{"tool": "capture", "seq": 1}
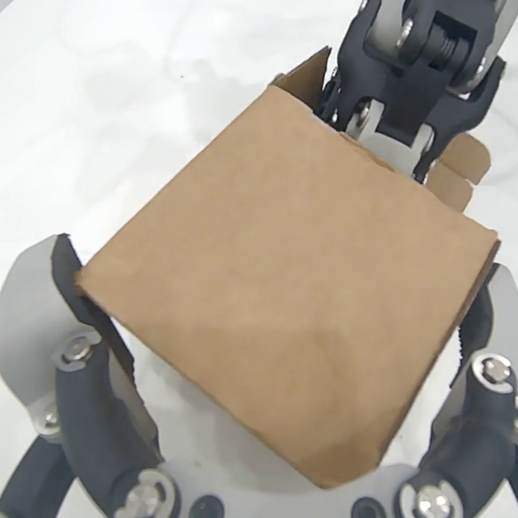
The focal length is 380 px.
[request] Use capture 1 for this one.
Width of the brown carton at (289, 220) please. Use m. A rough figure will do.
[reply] 0.08 m
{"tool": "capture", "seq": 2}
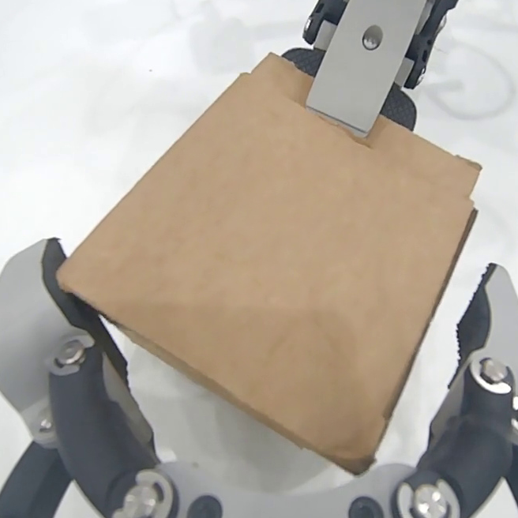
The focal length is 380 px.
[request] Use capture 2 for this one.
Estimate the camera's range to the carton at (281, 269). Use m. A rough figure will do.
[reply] 0.10 m
